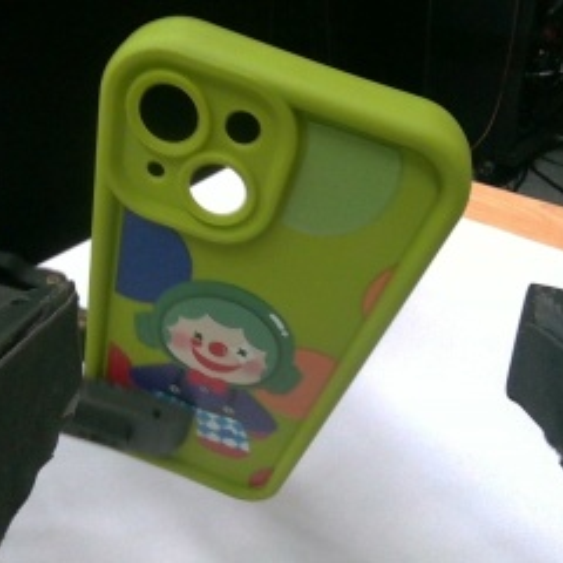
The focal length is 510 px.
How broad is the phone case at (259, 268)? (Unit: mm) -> 73 mm
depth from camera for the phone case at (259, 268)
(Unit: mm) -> 118 mm
